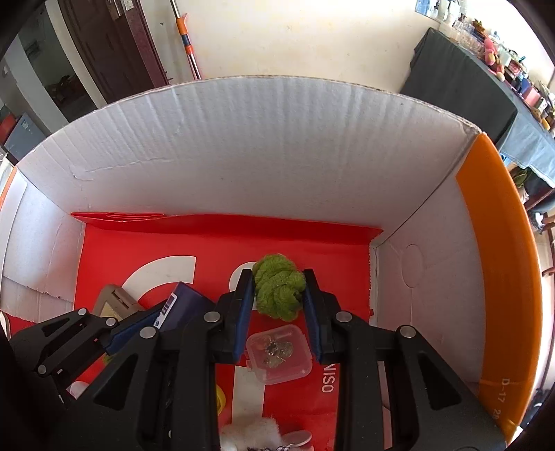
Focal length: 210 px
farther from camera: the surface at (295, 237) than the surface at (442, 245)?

Yes

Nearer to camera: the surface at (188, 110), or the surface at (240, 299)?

The surface at (188, 110)

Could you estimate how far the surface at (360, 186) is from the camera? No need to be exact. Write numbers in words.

Nine centimetres

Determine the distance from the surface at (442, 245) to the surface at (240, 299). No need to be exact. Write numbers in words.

Nine centimetres

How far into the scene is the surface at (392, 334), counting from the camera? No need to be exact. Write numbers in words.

Seven centimetres

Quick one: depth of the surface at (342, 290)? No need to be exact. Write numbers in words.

Thirteen centimetres

